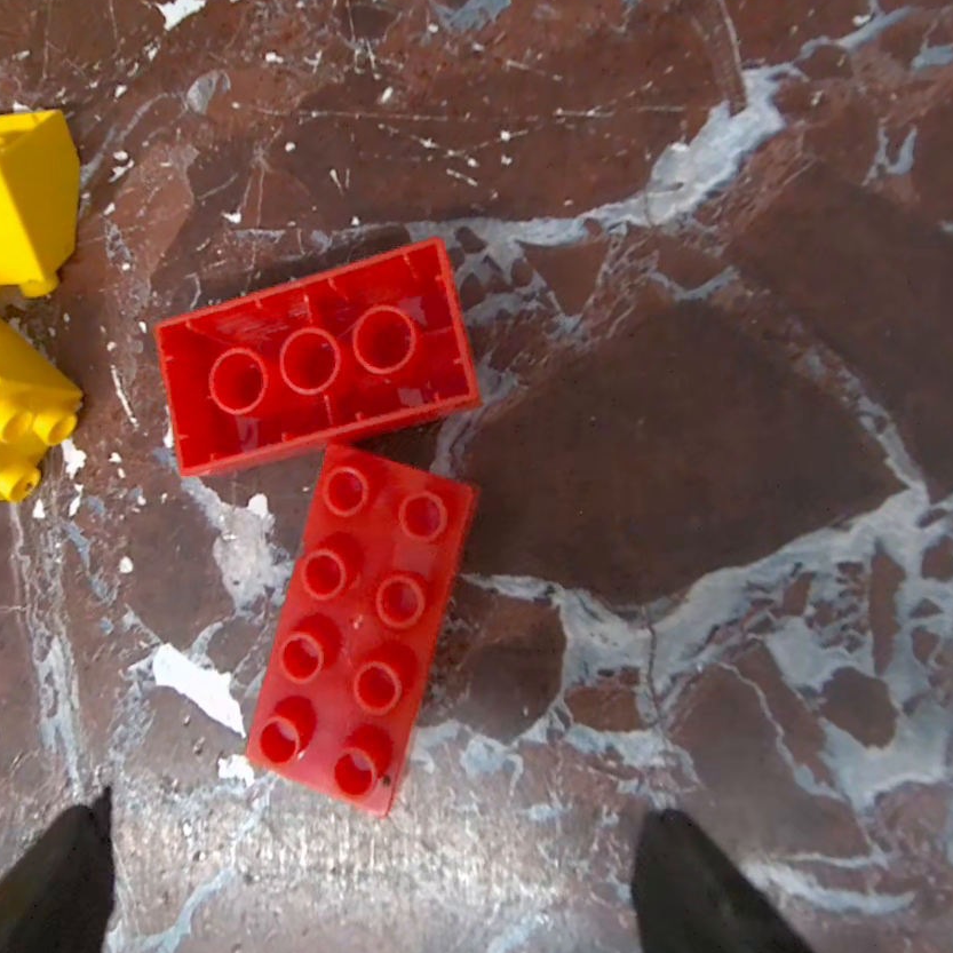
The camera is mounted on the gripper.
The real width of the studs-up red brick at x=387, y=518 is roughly 3.2 centimeters.
